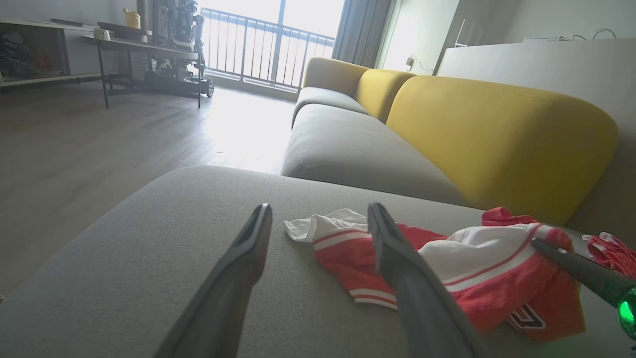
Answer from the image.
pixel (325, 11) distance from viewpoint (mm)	2951
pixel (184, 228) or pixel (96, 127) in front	pixel (184, 228)
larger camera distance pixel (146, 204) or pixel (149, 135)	pixel (149, 135)
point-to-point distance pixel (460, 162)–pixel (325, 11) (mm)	2915
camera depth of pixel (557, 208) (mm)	660
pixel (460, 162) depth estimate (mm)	808
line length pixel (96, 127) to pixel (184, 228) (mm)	1554
